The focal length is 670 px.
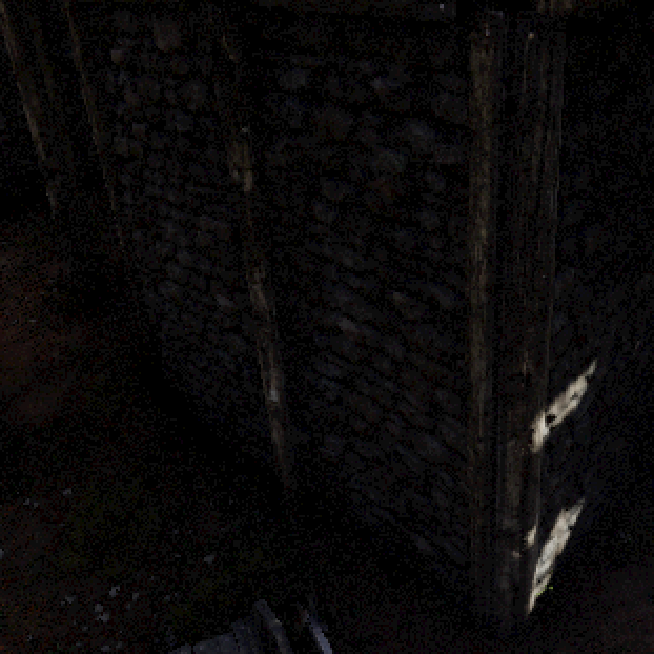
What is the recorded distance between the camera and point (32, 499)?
783 centimetres

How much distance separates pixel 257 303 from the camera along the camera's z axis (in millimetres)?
6178

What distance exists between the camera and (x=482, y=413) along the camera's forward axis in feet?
15.3

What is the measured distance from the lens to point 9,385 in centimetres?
932

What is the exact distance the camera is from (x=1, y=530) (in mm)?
7486

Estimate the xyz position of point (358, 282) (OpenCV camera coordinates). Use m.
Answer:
(0.28, -0.36, 5.17)

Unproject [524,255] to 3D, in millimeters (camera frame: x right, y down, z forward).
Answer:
(1216, -442, 3942)

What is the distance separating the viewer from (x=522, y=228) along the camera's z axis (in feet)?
12.7

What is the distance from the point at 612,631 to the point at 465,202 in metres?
4.10

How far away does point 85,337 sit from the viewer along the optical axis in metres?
9.73

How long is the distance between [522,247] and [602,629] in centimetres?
381

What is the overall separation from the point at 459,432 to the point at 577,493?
5.25ft

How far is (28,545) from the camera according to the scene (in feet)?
23.9

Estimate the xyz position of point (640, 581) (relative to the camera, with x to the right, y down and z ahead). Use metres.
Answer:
(2.91, 2.32, 6.04)

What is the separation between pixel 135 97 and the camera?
255 inches
